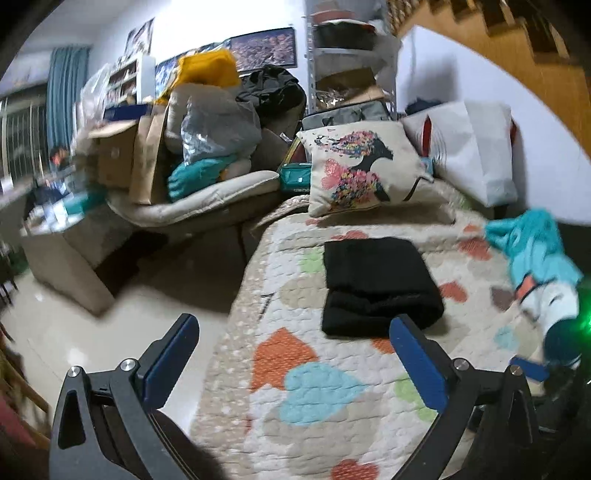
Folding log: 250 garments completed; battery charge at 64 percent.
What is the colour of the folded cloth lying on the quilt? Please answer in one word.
Black
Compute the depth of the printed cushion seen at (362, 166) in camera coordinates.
roughly 52.6 cm
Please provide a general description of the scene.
The photo shows a cluttered indoor living space with a quilt-covered surface holding a printed cushion and a folded cloth. Bags, boxes and fabrics are piled on a seat in the background, and a staircase rises at the upper right. Two gripper arms with padded fingers appear in the foreground.
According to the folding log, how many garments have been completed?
The log states that 250 garments have been completed.
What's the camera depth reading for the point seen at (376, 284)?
roughly 28.7 cm
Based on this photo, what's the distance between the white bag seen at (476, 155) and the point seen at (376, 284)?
roughly 57.1 cm
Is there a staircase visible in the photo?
Yes, a staircase is visible.
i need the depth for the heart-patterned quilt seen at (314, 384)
roughly 22.8 cm
